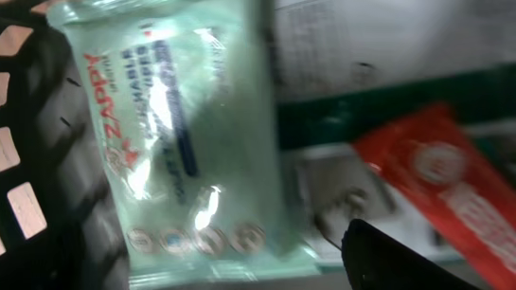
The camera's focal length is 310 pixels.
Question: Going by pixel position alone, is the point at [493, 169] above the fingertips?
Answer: yes

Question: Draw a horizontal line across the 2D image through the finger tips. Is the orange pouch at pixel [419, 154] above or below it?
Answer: above

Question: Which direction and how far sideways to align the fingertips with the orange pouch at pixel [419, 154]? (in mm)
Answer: right 74

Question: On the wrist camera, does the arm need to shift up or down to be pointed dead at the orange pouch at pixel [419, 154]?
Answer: up

